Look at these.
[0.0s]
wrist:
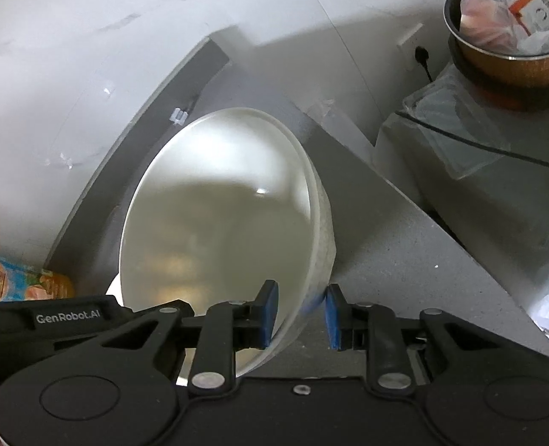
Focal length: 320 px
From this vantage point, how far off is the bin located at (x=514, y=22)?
27.3 centimetres
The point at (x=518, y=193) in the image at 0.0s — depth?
33.7 centimetres
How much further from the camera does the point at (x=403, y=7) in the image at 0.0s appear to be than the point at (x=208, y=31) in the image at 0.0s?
9.7 centimetres
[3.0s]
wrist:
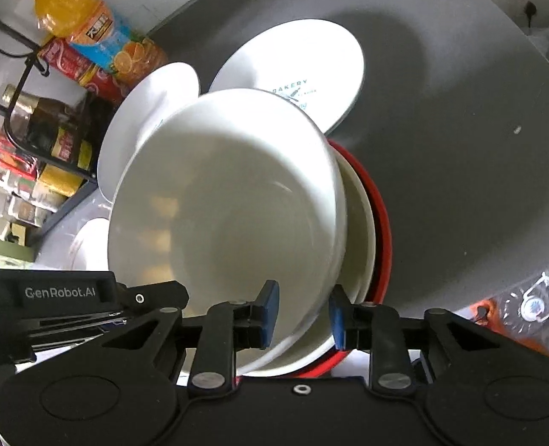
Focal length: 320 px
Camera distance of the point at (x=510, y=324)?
55.8 centimetres
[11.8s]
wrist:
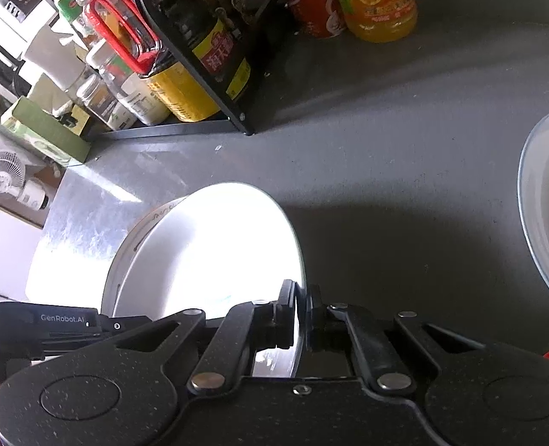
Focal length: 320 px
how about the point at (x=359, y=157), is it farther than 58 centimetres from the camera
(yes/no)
no
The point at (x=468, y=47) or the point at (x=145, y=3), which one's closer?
the point at (x=145, y=3)
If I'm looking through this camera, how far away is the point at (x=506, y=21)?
22.0 centimetres
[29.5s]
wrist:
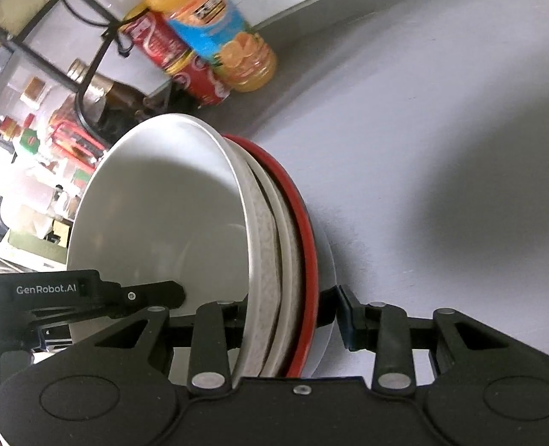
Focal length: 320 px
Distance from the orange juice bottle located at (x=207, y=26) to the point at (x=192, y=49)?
7.3 centimetres
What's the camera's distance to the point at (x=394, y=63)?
31.2 centimetres
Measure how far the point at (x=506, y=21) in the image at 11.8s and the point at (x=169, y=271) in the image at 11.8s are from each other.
41.1 centimetres
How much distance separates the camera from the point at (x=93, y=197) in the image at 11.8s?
39.7 centimetres
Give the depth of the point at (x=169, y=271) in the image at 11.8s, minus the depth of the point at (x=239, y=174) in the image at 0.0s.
3.0 centimetres
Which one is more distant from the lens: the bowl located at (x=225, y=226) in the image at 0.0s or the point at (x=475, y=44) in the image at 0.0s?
the point at (x=475, y=44) in the image at 0.0s
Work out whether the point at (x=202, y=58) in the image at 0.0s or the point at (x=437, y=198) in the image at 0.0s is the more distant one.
the point at (x=437, y=198) in the image at 0.0s
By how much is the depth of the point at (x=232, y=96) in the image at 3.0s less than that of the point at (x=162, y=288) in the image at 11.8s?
7.4 centimetres
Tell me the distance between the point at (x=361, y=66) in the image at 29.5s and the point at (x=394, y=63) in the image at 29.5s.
4.0 centimetres
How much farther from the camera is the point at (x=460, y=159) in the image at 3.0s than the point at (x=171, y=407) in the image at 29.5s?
15.9 centimetres
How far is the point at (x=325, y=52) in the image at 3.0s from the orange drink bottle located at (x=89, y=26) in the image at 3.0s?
31.5 centimetres
